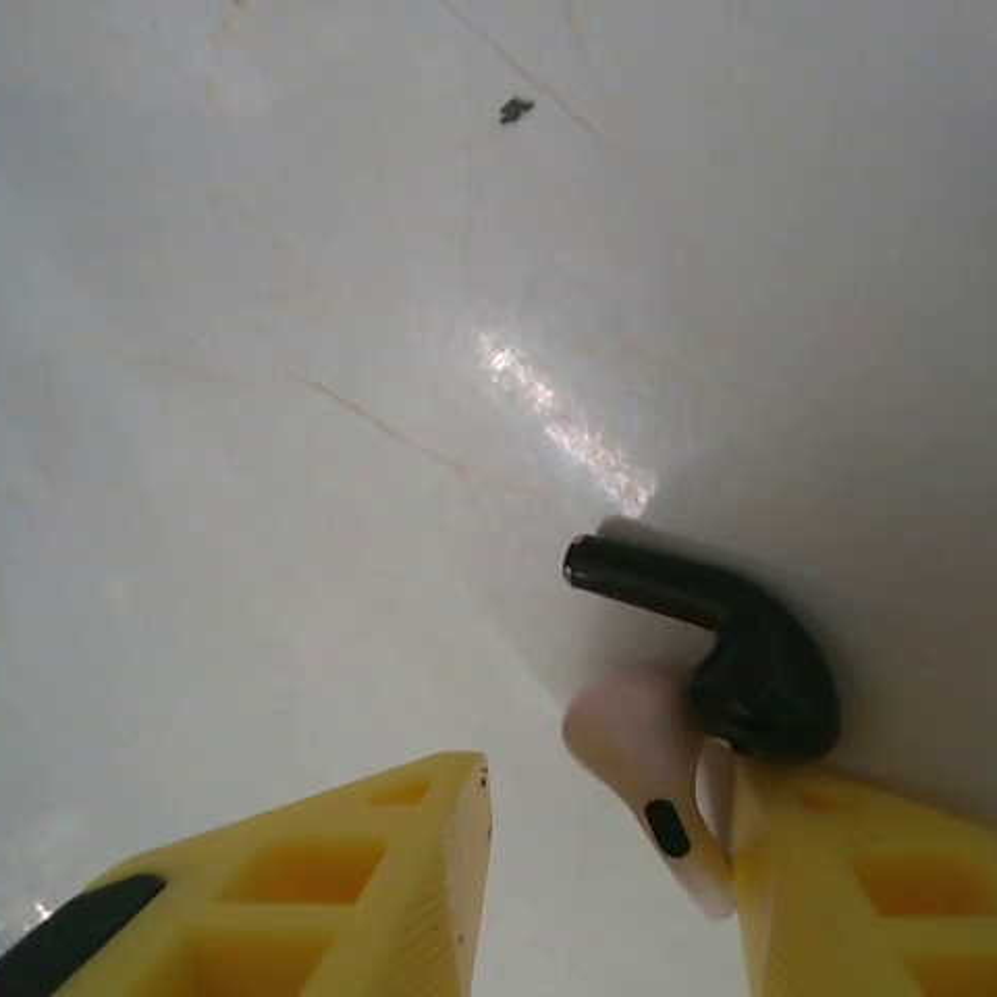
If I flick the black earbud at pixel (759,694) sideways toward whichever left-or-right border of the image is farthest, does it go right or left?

Left

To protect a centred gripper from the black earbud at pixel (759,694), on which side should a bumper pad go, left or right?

Right

